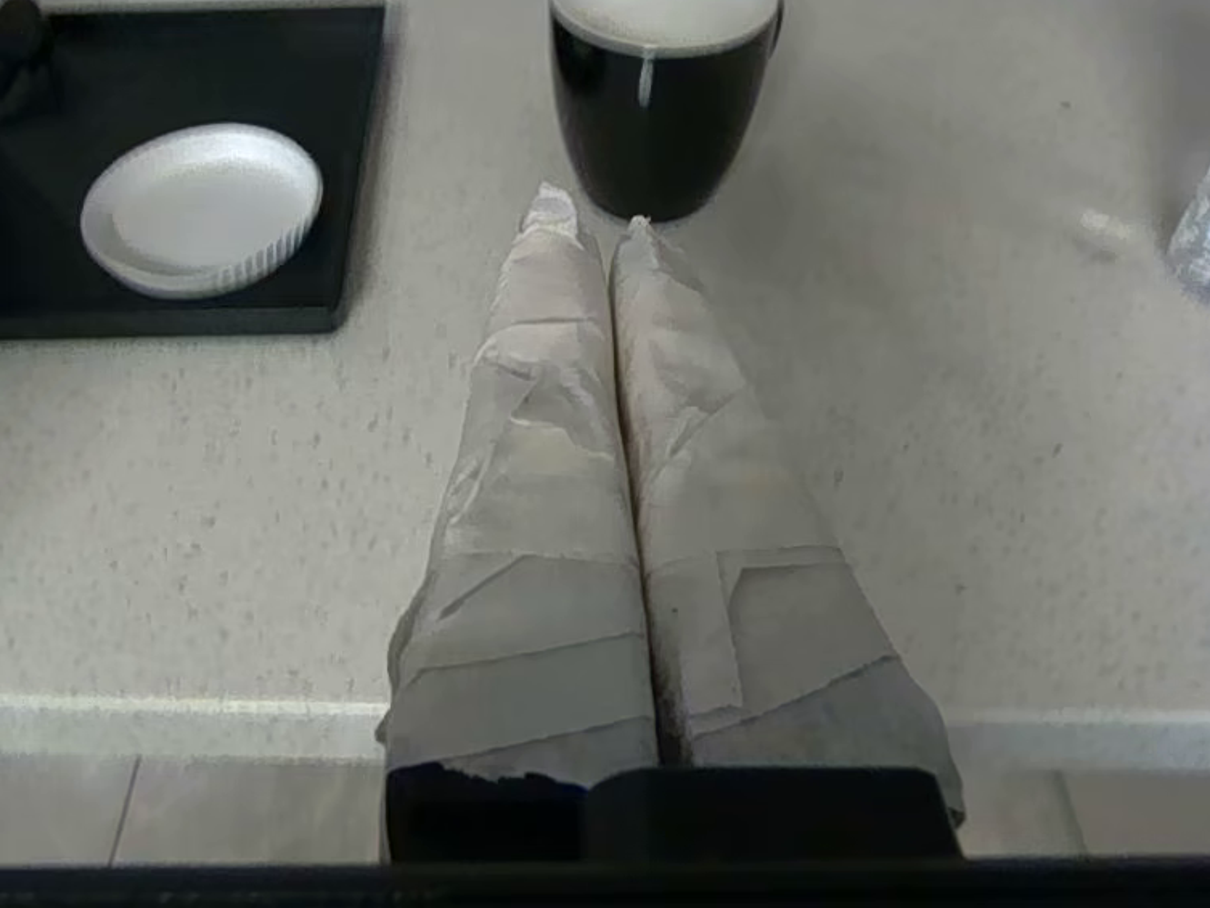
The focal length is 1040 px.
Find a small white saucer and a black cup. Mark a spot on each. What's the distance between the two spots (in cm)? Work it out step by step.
Small white saucer: at (200, 206), depth ≈ 43.0 cm
Black cup: at (664, 5), depth ≈ 41.8 cm
Gap in the image plane ≈ 20.7 cm
Depth gap = 43.0 - 41.8 = 1.2 cm
Straight-line distance = √(gap in the image plane² + depth gap²) = √(20.7² + 1.2²) = 20.7 cm
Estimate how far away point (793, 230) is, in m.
0.439
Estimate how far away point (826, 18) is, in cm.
54.7
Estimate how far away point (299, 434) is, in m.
0.357
